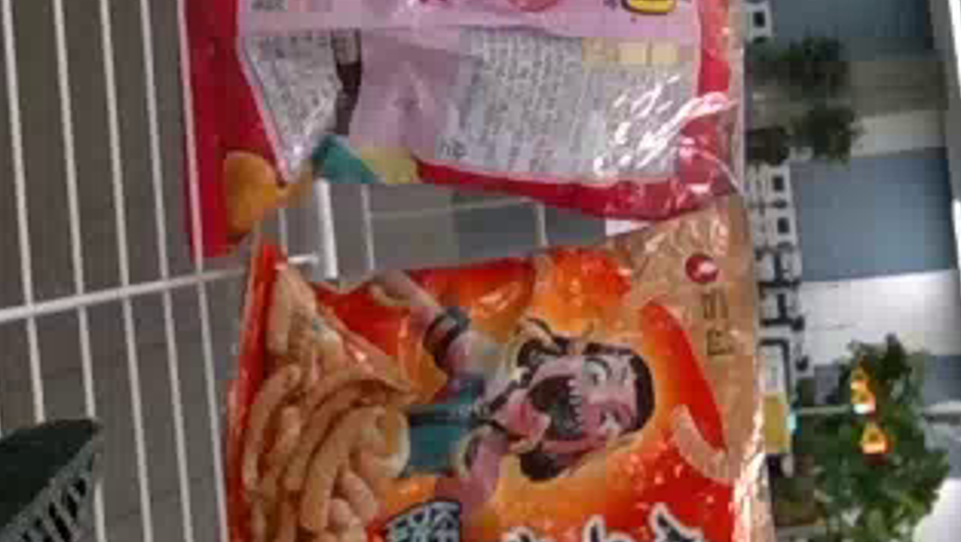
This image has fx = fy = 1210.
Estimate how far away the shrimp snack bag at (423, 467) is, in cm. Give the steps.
Physical size ≈ 19.8 cm
Endpoints: (227, 488), (760, 432)
Apparent size = sqrt((760 - 227)^2 + (488 - 432)^2) = 536 px
Distance from the camera = focal length * physical size / apparent size = 1210 * 19.8 / 536 = 44.7 cm
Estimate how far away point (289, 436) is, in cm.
41.5
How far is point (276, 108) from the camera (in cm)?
41.6
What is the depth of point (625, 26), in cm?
44.5
